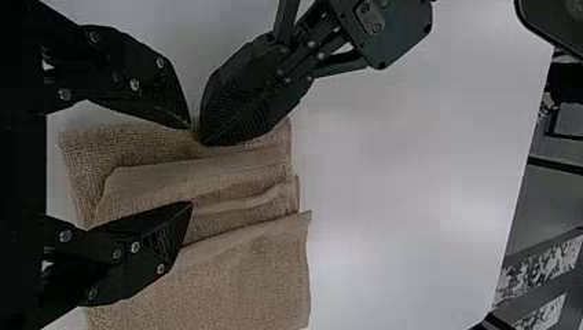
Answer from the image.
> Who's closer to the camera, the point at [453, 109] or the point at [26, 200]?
the point at [26, 200]
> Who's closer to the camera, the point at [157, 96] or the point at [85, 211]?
the point at [157, 96]
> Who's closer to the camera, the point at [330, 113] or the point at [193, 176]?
the point at [193, 176]
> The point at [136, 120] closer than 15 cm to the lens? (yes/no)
no
